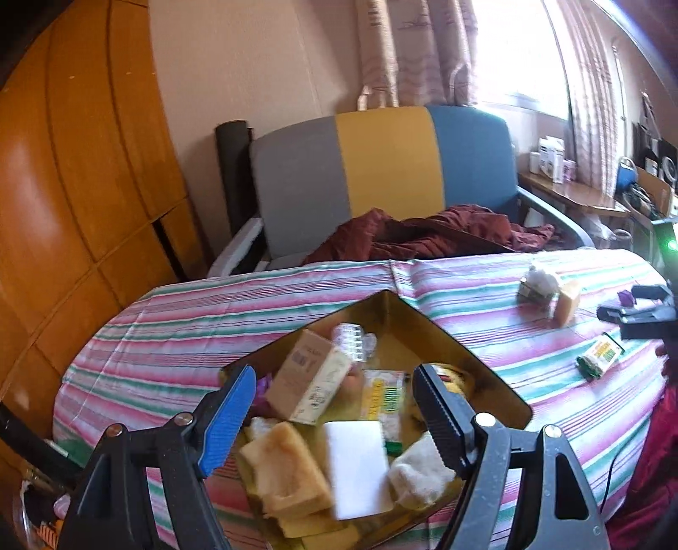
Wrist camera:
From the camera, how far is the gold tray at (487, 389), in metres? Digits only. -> 0.249
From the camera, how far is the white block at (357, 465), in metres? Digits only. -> 0.199
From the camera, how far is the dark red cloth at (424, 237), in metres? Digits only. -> 0.643
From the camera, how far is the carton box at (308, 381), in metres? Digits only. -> 0.268
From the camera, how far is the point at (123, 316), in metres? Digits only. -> 0.618
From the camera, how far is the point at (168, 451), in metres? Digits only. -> 0.057
